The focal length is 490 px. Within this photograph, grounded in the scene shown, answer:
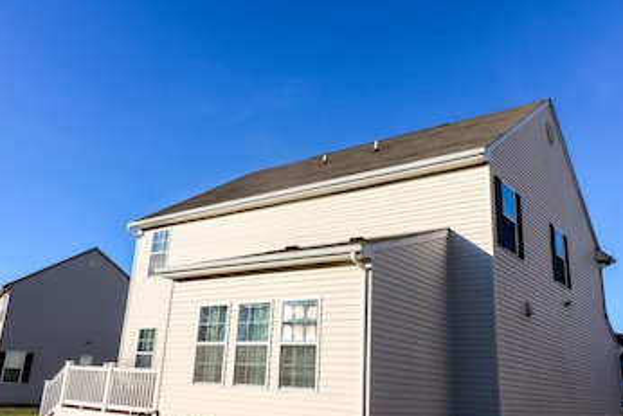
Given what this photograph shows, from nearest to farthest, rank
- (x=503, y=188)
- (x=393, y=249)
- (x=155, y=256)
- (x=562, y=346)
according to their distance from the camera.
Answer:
(x=393, y=249) → (x=503, y=188) → (x=562, y=346) → (x=155, y=256)

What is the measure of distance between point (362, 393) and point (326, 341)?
1.11 meters

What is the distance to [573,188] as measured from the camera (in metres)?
16.1

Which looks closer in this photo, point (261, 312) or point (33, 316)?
point (261, 312)

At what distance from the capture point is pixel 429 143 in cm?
1329

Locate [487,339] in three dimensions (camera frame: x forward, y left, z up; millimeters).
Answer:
(9753, -3481, -2628)

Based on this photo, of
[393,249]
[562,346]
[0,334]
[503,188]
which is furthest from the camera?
[0,334]

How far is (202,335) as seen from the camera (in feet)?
33.6

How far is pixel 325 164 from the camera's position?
15.7 metres

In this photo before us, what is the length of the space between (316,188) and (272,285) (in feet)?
13.0

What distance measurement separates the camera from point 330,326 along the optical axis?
8.45 metres

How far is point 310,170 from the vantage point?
15.6m

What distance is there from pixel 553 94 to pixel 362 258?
33.0ft

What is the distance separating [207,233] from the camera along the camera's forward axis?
50.0ft

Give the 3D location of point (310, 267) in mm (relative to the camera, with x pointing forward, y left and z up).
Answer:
(9033, 17, -1114)

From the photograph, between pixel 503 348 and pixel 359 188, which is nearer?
pixel 503 348

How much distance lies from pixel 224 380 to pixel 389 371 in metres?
3.36

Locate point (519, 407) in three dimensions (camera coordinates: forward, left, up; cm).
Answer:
(1014, -430, -416)

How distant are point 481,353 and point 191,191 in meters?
12.5

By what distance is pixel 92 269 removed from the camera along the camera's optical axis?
2692cm

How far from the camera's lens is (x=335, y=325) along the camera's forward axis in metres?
8.39

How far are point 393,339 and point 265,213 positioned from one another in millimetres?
6448

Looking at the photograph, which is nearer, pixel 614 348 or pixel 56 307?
pixel 614 348
